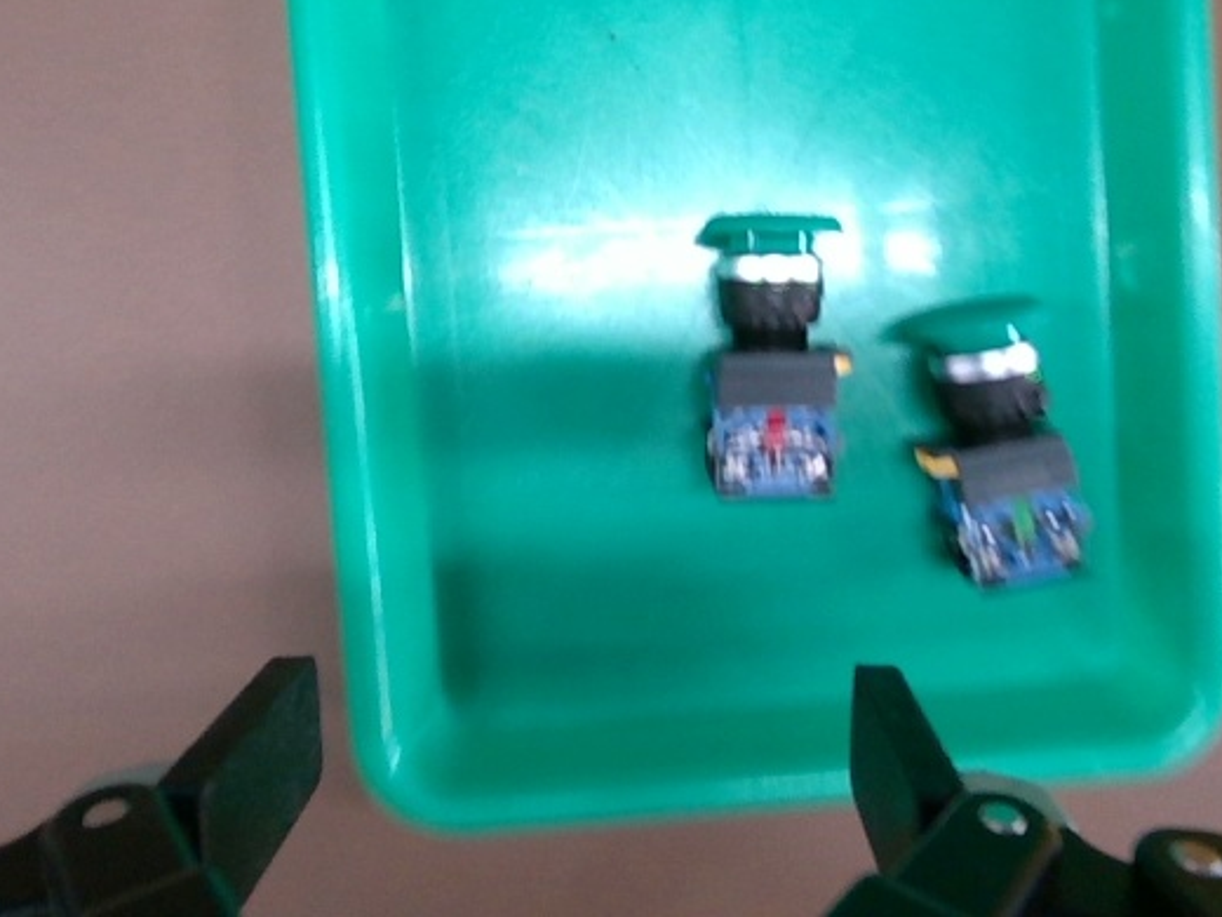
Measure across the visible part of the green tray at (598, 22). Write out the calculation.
Actual size: about 25.1 cm
Edges: (319, 311), (1218, 271)
Size in the image = sqrt((1218 - 319)^2 + (311 - 271)^2) = 900 px
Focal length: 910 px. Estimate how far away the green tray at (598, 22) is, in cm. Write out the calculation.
Distance = focal length * actual size / size in the image = 910 * 25.1 / 900 = 25.4 cm
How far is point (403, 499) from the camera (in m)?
0.267
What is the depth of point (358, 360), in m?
0.252
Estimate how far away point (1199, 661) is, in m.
0.262
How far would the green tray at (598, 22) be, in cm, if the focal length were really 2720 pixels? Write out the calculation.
Distance = focal length * actual size / size in the image = 2720 * 25.1 / 900 = 75.9 cm
